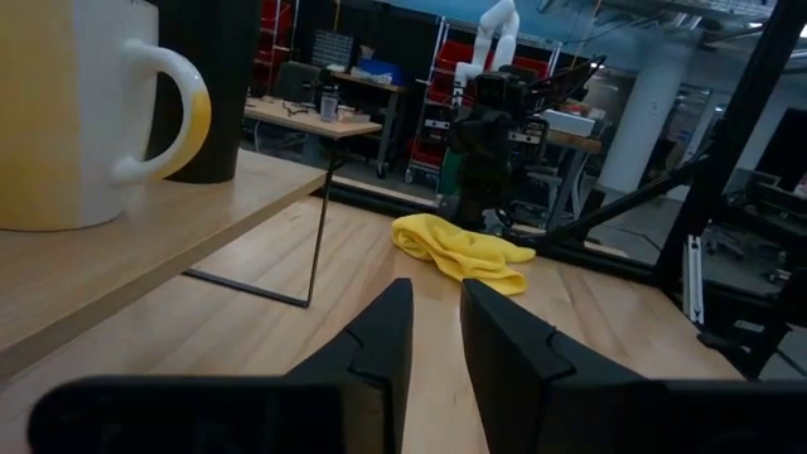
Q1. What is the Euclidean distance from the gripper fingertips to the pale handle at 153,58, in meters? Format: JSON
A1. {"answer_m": 0.165}

